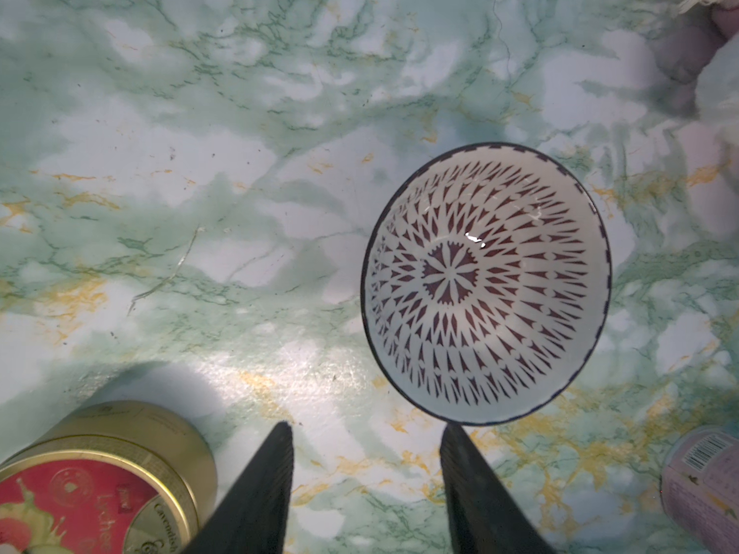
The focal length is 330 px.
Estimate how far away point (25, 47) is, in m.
0.159
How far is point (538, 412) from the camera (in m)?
0.219
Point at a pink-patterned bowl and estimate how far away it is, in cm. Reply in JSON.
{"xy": [485, 285], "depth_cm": 19.4}
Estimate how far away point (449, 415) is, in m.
0.147
